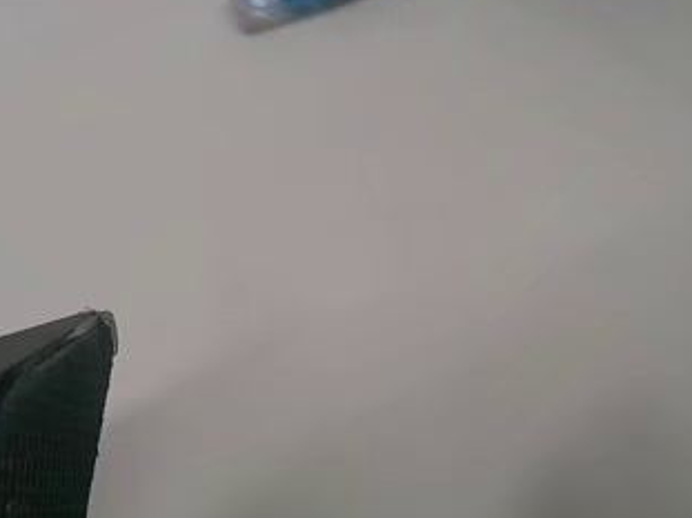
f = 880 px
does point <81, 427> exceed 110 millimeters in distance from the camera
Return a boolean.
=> false
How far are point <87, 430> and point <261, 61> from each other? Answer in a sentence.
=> The actual distance between point <87, 430> and point <261, 61> is close to 115 millimeters.
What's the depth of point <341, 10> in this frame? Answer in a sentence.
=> In camera coordinates, point <341, 10> has a depth of 202 millimeters.
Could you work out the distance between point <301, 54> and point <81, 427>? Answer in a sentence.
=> From point <301, 54> to point <81, 427> it is 121 millimeters.
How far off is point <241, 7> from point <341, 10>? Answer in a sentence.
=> The segment joining point <341, 10> and point <241, 7> has a length of 23 millimeters.
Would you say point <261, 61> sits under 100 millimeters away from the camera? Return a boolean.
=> false
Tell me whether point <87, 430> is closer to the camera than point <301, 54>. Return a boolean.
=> true
